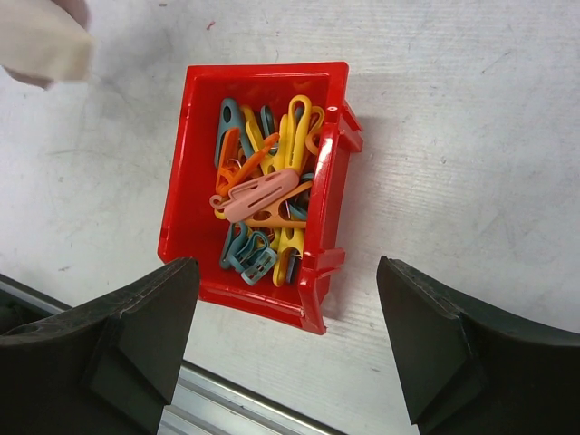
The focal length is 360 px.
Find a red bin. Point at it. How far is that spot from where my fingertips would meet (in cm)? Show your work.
Where the fingertips would meet: pixel (281, 261), depth ≈ 14.9 cm
Red bin: pixel (192, 233), depth ≈ 27.7 cm
Forward = object depth − fingertip depth = 27.7 − 14.9 = 12.8 cm
Right of the fingertips ≈ -7.1 cm
Down from the fingertips ≈ -0.5 cm
Straight-line distance = √(forward² + right² + down²) = √(12.8² + (-7.1)² + (-0.5)²) = 14.6 cm
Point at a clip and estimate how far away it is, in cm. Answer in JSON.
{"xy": [230, 115], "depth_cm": 28.1}
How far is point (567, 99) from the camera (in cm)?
23.4
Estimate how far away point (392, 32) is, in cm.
28.1
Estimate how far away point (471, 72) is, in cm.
25.7
